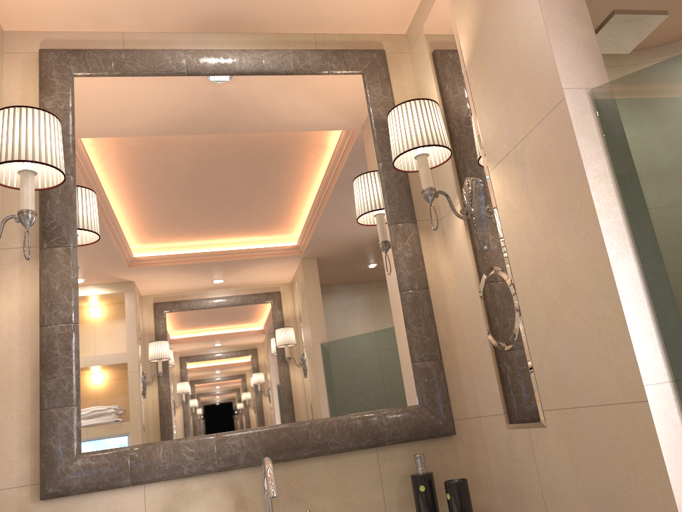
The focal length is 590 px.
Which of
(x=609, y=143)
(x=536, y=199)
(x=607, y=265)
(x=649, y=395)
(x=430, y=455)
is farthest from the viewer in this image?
(x=609, y=143)

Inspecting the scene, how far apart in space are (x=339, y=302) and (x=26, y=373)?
879mm

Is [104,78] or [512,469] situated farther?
[104,78]

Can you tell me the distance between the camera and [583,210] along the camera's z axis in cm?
124

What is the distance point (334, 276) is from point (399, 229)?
0.86 ft

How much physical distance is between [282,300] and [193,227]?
1.14 ft

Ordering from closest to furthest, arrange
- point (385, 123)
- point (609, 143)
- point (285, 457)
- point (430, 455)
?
point (285, 457) < point (430, 455) < point (385, 123) < point (609, 143)

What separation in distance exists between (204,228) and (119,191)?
0.27 m

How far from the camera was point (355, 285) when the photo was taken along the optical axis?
1.82 metres

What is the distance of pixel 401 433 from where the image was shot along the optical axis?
5.55ft

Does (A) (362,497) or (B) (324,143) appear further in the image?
(B) (324,143)

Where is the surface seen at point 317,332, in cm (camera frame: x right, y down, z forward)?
(-7, 23, 175)

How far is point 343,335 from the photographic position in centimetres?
176

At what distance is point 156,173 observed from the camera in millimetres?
1796

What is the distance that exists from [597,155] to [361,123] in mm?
914

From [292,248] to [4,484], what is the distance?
3.20 ft

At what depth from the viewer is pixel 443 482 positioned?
1.71 metres

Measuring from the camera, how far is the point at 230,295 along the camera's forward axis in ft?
5.68

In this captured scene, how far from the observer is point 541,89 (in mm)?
1354

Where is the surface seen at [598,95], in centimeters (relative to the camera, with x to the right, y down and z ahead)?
(175, -109, 401)

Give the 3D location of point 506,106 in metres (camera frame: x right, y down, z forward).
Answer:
(0.42, -0.38, 1.51)

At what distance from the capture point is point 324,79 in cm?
201

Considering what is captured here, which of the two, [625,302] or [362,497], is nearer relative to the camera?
[625,302]
